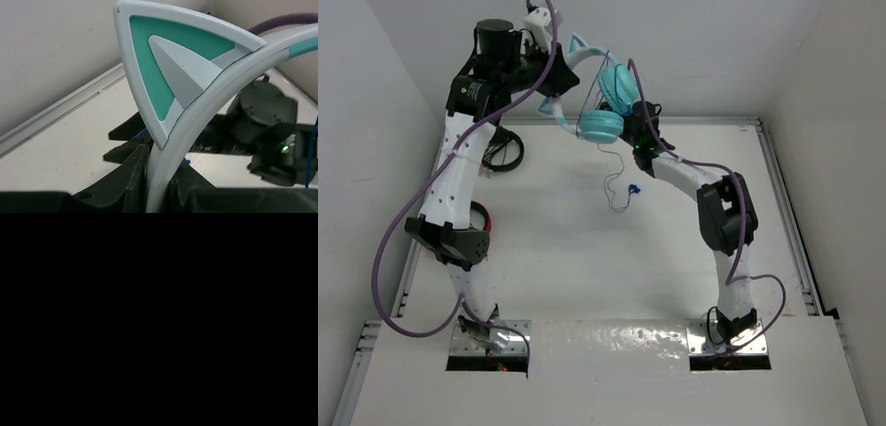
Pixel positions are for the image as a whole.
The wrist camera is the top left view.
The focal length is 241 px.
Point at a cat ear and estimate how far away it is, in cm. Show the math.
Location: (166, 65)
Edges: (118, 1), (206, 88)
Apparent span = sqrt((206 - 118)^2 + (88 - 1)^2) = 124 px
Physical span: about 4.7 cm
Depth = focal length * physical span / apparent span = 241 * 4.7 / 124 = 9.1 cm
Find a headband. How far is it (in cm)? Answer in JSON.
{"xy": [172, 133], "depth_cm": 9.6}
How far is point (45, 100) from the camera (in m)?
0.624
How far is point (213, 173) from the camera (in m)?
0.608
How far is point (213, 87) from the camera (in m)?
0.092
